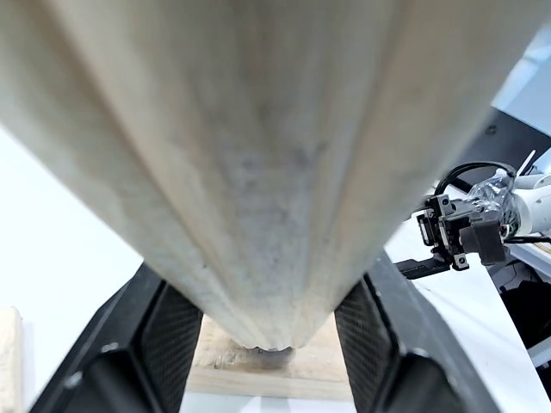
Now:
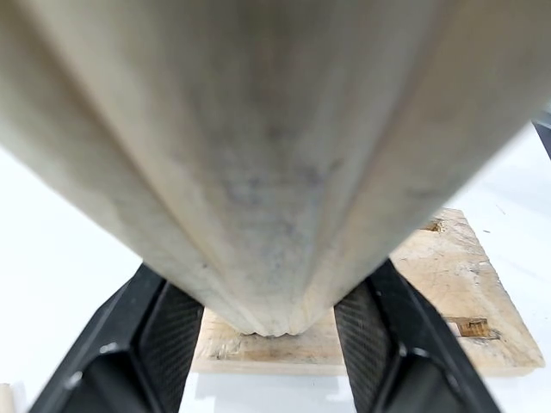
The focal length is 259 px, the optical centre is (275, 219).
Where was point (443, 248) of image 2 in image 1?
hidden
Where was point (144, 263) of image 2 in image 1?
on the gripper
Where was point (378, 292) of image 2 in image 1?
on the gripper
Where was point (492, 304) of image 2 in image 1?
hidden
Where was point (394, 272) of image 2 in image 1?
on the gripper
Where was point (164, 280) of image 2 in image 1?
on the gripper
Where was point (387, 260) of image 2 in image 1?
on the gripper
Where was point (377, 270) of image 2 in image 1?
on the gripper
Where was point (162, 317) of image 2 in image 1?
on the gripper
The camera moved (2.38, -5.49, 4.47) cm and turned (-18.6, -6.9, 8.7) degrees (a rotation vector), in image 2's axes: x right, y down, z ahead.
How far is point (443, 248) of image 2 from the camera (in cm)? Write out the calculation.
Match in image 1: hidden, so can't triangulate
Estimated depth ≈ 14.8 cm
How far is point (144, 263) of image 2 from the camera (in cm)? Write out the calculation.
Match in image 1: it moves with the camera, so can't triangulate
Estimated depth ≈ 6.6 cm
